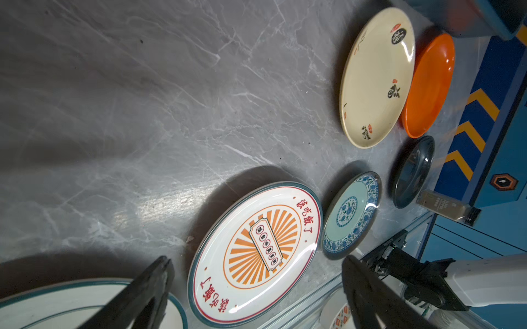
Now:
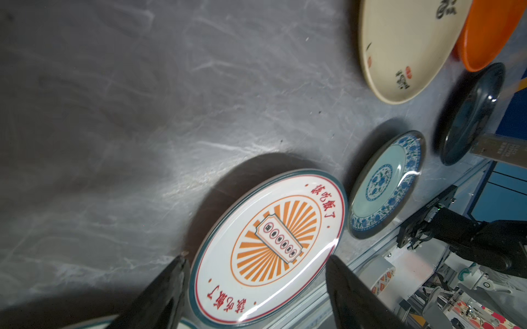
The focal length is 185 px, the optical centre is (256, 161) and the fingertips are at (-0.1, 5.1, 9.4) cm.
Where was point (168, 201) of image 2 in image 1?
[191, 187]
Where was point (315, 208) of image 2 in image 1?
[297, 221]
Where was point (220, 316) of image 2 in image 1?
[206, 309]
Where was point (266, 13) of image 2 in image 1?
[285, 71]
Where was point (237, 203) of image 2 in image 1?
[240, 200]
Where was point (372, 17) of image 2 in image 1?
[348, 87]
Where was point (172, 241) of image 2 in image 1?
[184, 224]
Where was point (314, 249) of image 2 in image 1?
[291, 261]
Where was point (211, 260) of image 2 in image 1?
[212, 247]
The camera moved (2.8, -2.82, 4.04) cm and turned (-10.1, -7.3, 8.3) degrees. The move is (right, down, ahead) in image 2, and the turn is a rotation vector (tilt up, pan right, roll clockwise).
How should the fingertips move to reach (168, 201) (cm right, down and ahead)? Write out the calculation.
Match in image 1: (191, 187)
Lens distortion: small
With the camera's turn undone = (191, 187) rotated by (10.1, 7.3, -8.3) degrees = (219, 161)
Parallax in x = 219 - 168 = 51 px
Pixels from centre = 219 - 256 = -37 px
Depth = (focal length × move right - pixels from centre × move ahead) / parallax = (185 × 2.8 - (-37) × 4.04) / 51 = (518 - (-149.48)) / 51 = 667.48 / 51 = 13.1 cm
Right of the camera = (x - centre x) × depth / focal length = (168 - 256) × 13.1 / 185 = -6.2 cm
Down from the camera = (y - centre y) × depth / focal length = (201 - 161) × 13.1 / 185 = 2.8 cm
From the fingertips = (right, down, depth) - fingertips = (-6.2, 2.8, 13.1) - (-0.1, 5.1, 9.4) = (-6.1, -2.3, 3.7) cm
Between the fingers? no
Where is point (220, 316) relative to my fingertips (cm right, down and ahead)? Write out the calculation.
Match in image 1: (206, 309)
Lens distortion: small
With the camera's turn undone = (206, 309) rotated by (10.1, 7.3, -8.3) degrees = (251, 263)
Parallax in y = 263 - 316 = -53 px
Pixels from centre = 263 - 161 = 102 px
Depth = (focal length × move down - pixels from centre × move ahead) / parallax = (185 × (-2.82) - 102 × 4.04) / (-53) = (-521.7 - 412.08) / (-53) = -933.78 / (-53) = 17.6 cm
Right of the camera ≈ -3.5 cm
Down from the camera ≈ 13.8 cm
From the fingertips = (right, down, depth) - fingertips = (-3.5, 13.8, 17.6) - (-0.1, 5.1, 9.4) = (-3.4, 8.7, 8.2) cm
Between the fingers? no
